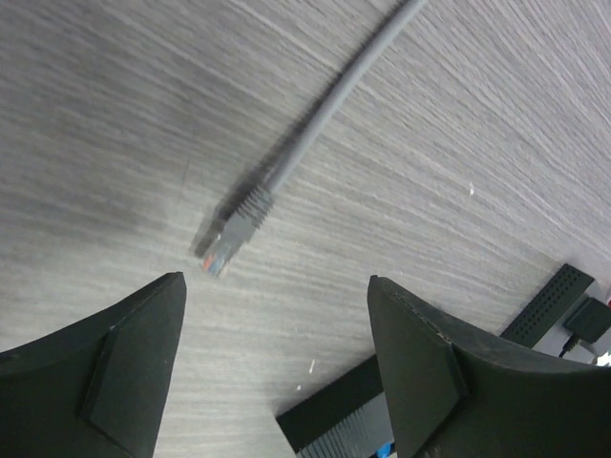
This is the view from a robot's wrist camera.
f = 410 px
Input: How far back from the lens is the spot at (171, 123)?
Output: 5.7 in.
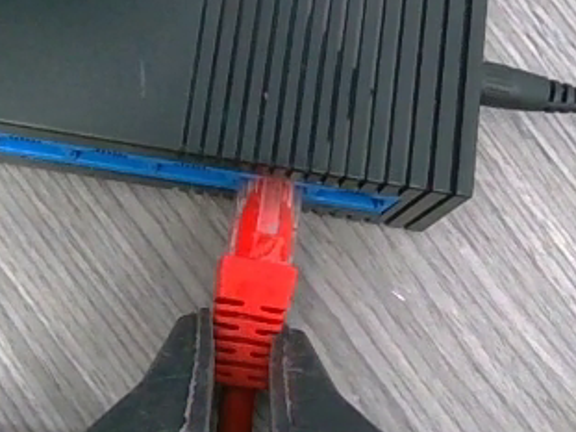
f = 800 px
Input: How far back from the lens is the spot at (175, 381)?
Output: 4.3 in.
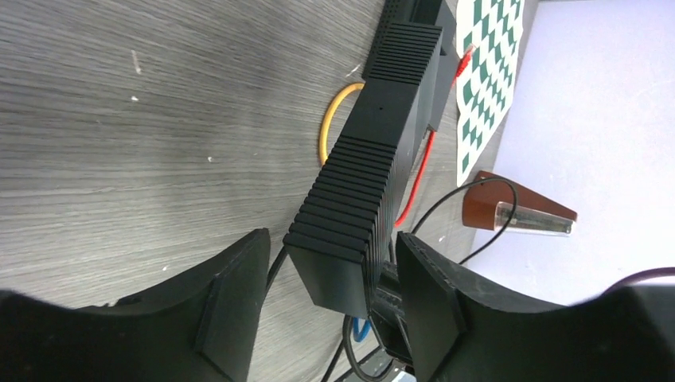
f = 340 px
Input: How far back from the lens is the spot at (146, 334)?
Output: 2.0 in.
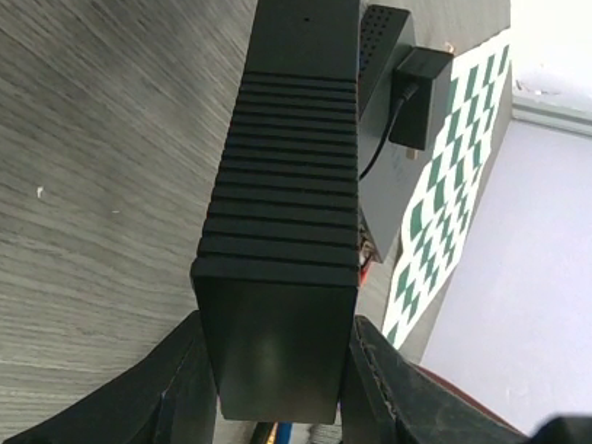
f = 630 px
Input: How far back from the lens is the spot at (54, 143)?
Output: 7.4 in.
